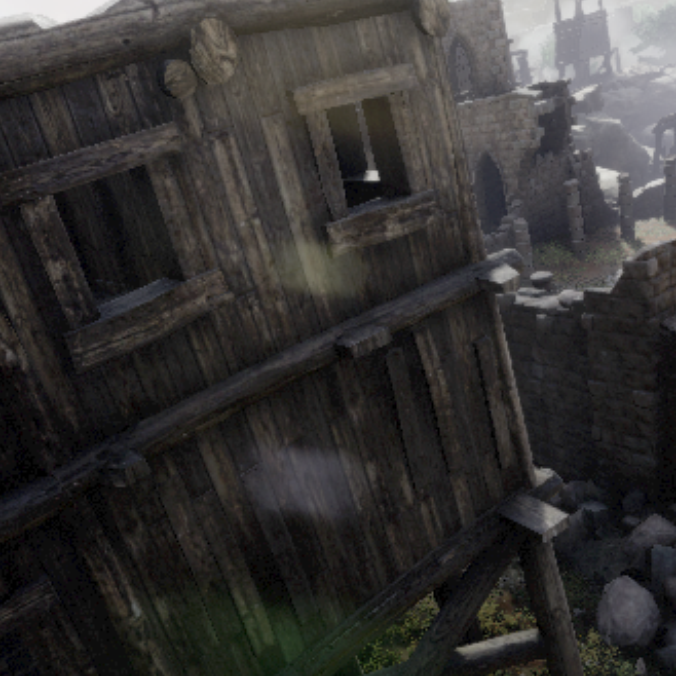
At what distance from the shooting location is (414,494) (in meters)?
6.78

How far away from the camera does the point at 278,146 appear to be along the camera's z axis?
5426 mm

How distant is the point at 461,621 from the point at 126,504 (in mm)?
4314

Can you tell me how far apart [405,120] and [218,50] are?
1.87 meters

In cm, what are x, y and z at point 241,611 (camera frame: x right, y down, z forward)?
(-84, 237, 559)

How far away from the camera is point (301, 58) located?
5.46 m

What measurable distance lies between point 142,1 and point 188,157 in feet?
3.57

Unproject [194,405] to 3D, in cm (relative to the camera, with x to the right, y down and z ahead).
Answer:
(-115, 54, 516)

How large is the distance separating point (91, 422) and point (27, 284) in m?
1.10

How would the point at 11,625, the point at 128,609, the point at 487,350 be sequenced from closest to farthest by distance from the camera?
the point at 11,625 < the point at 128,609 < the point at 487,350

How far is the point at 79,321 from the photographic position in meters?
4.64

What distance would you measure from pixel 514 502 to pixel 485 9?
32.1 m

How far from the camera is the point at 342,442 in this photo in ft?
20.1

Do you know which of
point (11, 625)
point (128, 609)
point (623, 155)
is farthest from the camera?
point (623, 155)

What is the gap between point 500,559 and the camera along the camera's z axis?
7.68 meters

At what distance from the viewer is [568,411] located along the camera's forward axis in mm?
14681

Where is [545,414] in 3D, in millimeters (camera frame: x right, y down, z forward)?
(4747, 1766, 15313)

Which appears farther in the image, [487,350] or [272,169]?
[487,350]

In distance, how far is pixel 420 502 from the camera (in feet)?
22.5

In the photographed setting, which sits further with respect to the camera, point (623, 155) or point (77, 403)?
point (623, 155)

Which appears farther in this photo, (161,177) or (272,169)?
(272,169)

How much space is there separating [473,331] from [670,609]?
7.32 metres

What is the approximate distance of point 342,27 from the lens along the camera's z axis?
567 centimetres
